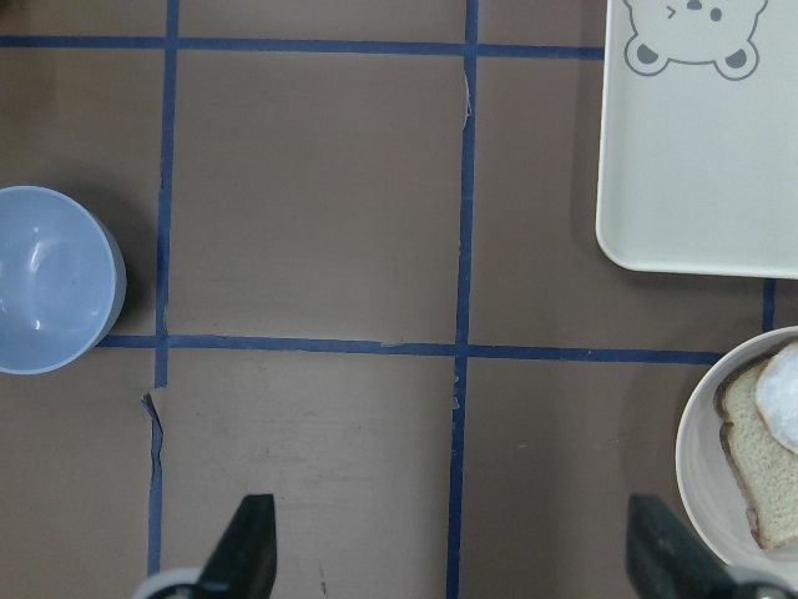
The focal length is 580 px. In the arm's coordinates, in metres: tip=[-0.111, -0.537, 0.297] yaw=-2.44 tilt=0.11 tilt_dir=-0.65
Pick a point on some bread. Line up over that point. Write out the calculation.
Bread: pixel (763, 464)
Spot straight below the gripper: (427, 373)
Error right in the picture ~ 0.256 m
Error up in the picture ~ -0.069 m
Picture right, in the arm's axes = (cos(yaw), sin(yaw)) = (cos(-2.44), sin(-2.44)) = (-0.764, -0.645)
Picture up, in the arm's axes = (-sin(yaw), cos(yaw)) = (0.645, -0.764)
Move = error right * picture right + error up * picture up = 0.256 * (-0.764, -0.645) + (-0.069) * (0.645, -0.764) = (-0.240, -0.112) m
Target = tip + move = (-0.111, -0.537) + (-0.240, -0.112) = (-0.351, -0.649) m
Length of the move = sqrt((-0.240)**2 + (-0.112)**2) = 0.265 m
Lined up already (within 0.02 m)? 0.265 >= 0.02, so no
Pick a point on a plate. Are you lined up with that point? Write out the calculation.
Plate: pixel (713, 499)
Spot straight below the gripper: (427, 373)
Error right in the picture ~ 0.223 m
Error up in the picture ~ -0.098 m
Picture right, in the arm's axes = (cos(yaw), sin(yaw)) = (cos(-2.44), sin(-2.44)) = (-0.764, -0.645)
Picture up, in the arm's axes = (-sin(yaw), cos(yaw)) = (0.645, -0.764)
Move = error right * picture right + error up * picture up = 0.223 * (-0.764, -0.645) + (-0.098) * (0.645, -0.764) = (-0.234, -0.069) m
Target = tip + move = (-0.111, -0.537) + (-0.234, -0.069) = (-0.345, -0.606) m
Length of the move = sqrt((-0.234)**2 + (-0.069)**2) = 0.244 m
Lined up (within 0.02 m)? 0.244 >= 0.02, so no
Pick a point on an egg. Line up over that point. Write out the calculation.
Egg: pixel (777, 386)
Spot straight below the gripper: (427, 373)
Error right in the picture ~ 0.263 m
Error up in the picture ~ -0.008 m
Picture right, in the arm's axes = (cos(yaw), sin(yaw)) = (cos(-2.44), sin(-2.44)) = (-0.764, -0.645)
Picture up, in the arm's axes = (-sin(yaw), cos(yaw)) = (0.645, -0.764)
Move = error right * picture right + error up * picture up = 0.263 * (-0.764, -0.645) + (-0.008) * (0.645, -0.764) = (-0.206, -0.164) m
Target = tip + move = (-0.111, -0.537) + (-0.206, -0.164) = (-0.317, -0.701) m
Length of the move = sqrt((-0.206)**2 + (-0.164)**2) = 0.263 m
Lined up already (within 0.02 m)? 0.263 >= 0.02, so no
